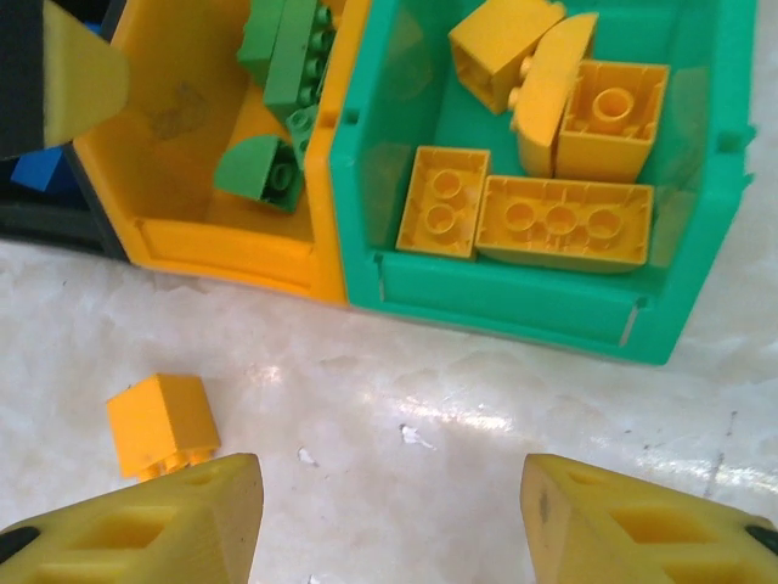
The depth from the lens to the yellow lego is 21 centimeters.
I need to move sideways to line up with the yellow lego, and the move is 10 centimeters left.
